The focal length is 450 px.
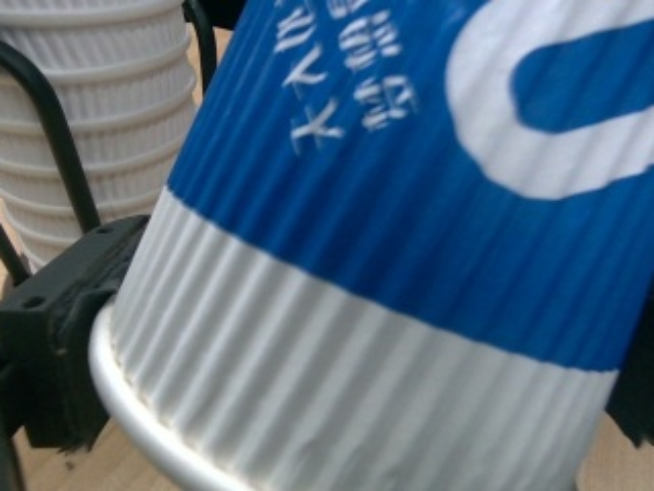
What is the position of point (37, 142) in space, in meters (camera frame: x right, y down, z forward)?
(-0.086, -0.031, 0.130)

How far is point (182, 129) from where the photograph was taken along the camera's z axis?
0.517 ft

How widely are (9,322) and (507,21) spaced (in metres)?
0.08

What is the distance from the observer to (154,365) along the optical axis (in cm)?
6.1

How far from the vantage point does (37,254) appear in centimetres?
16.4

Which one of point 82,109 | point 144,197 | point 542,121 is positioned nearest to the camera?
point 542,121

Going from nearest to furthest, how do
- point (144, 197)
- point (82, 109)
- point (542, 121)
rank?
point (542, 121)
point (82, 109)
point (144, 197)

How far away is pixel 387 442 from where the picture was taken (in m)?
0.05

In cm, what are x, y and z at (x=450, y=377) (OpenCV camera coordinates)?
(1.5, 1.6, 5.2)

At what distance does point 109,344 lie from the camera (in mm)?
67

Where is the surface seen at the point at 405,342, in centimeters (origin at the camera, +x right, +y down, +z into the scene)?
(0.9, 1.1, 5.2)

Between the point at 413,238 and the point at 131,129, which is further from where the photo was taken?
the point at 131,129

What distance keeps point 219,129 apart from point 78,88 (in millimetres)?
90

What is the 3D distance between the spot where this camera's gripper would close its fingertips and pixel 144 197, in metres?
0.09

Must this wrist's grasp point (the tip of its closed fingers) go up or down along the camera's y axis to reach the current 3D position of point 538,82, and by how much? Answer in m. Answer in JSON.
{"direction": "up", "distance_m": 0.020}

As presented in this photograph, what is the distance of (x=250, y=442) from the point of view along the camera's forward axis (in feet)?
0.18

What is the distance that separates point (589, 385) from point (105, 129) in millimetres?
138

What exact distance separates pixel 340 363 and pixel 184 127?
13.1cm

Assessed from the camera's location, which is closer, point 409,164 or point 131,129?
point 409,164

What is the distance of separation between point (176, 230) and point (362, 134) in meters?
0.03

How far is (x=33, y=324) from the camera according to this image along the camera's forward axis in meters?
0.07

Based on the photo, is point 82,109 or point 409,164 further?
point 82,109

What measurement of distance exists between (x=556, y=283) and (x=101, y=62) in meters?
0.13

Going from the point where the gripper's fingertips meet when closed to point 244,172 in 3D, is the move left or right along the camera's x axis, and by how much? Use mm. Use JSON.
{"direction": "left", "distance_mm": 18}

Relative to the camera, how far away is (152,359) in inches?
2.40

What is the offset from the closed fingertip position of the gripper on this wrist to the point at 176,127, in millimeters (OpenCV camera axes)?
(-60, -43, 42)

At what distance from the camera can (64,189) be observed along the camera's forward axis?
0.14 meters
